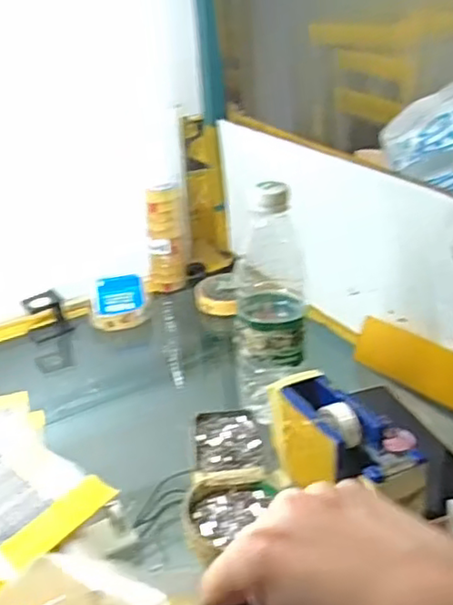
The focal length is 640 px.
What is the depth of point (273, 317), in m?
0.544
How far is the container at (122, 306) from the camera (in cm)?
81.8
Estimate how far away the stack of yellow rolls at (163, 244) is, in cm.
88.6
